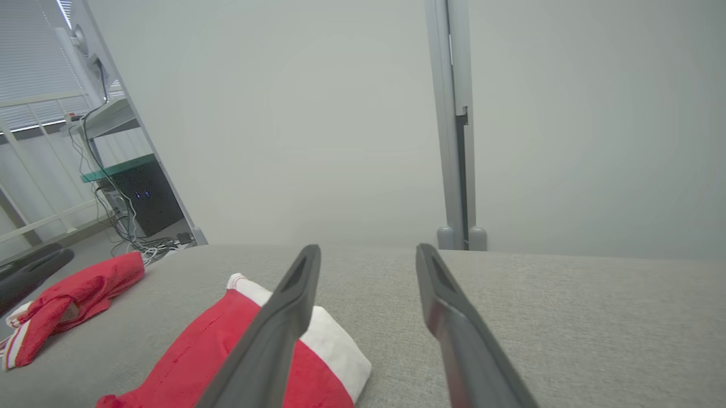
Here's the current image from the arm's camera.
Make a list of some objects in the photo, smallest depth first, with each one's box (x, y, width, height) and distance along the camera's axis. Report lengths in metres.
- red and white cloth: [96, 274, 276, 134], 0.175 m
- white partition panel: [469, 0, 257, 259], 0.467 m
- white partition panel: [87, 0, 359, 246], 0.715 m

